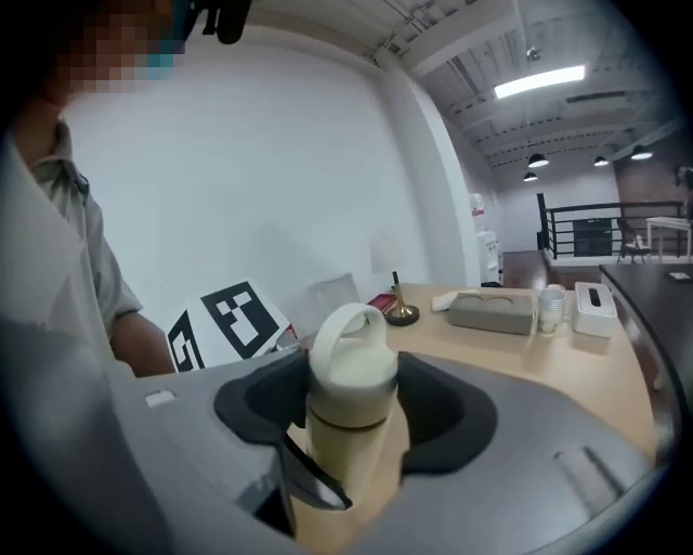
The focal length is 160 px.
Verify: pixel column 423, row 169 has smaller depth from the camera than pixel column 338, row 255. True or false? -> False
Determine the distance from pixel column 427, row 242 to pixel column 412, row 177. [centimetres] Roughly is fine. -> 54 cm
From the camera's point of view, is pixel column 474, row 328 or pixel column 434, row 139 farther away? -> Pixel column 434, row 139
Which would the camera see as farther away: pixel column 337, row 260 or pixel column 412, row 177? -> Pixel column 412, row 177
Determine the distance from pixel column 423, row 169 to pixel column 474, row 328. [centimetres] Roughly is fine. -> 120 cm
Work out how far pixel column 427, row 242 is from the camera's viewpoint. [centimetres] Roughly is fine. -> 124 cm
